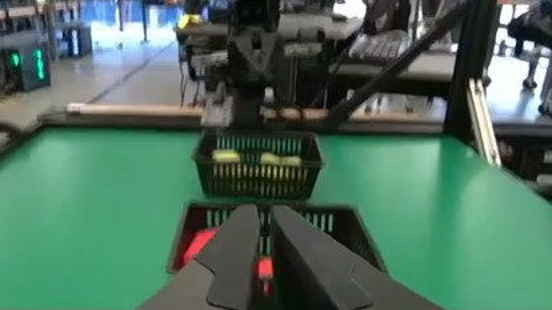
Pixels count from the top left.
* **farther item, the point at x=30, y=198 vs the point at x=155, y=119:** the point at x=155, y=119
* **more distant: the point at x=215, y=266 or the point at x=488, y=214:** the point at x=488, y=214
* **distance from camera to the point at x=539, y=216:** 0.55 meters
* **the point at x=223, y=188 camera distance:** 0.53 meters
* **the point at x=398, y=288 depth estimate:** 0.07 meters
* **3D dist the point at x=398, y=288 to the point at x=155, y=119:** 0.79 meters
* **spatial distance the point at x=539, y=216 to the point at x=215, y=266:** 0.58 meters
